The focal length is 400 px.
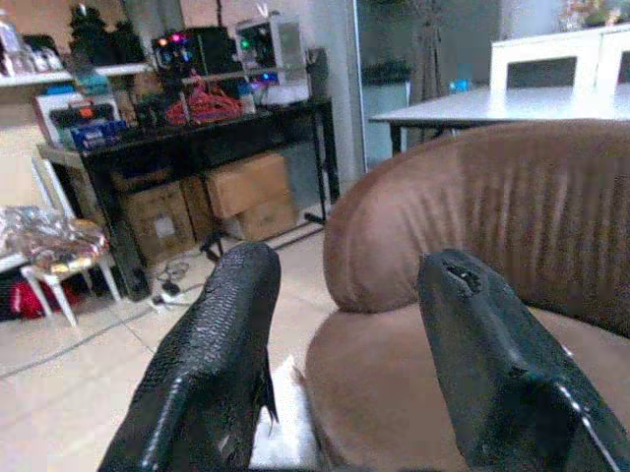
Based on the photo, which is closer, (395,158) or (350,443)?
(350,443)

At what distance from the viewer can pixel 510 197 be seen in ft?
2.70

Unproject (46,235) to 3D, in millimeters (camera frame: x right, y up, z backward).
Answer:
(-1070, 8, -1562)

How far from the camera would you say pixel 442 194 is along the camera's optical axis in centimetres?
87.5

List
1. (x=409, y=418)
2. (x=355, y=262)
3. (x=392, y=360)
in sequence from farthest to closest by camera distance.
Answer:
1. (x=355, y=262)
2. (x=392, y=360)
3. (x=409, y=418)

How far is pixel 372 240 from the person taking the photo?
0.85 meters

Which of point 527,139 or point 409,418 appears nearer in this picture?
point 409,418

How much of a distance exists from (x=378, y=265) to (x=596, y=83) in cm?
106.3

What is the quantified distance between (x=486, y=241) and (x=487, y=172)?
14.8 centimetres

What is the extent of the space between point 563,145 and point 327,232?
50.7cm

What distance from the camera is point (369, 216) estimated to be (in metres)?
0.85

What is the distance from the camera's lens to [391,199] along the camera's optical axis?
34.09 inches

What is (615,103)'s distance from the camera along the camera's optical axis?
0.98 metres

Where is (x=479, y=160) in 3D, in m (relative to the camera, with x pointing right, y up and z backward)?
(0.350, 0.167, -0.863)

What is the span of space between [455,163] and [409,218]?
163 mm

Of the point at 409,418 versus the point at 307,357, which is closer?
the point at 409,418

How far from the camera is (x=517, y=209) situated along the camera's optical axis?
0.81 m

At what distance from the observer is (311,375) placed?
0.76m

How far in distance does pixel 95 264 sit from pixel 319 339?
1391 millimetres

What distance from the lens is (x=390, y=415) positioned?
611mm

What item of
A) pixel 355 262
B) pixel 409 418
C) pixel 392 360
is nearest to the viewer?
pixel 409 418

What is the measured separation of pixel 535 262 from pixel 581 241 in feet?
0.30

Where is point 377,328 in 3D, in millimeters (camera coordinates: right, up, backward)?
(121, -187, -817)
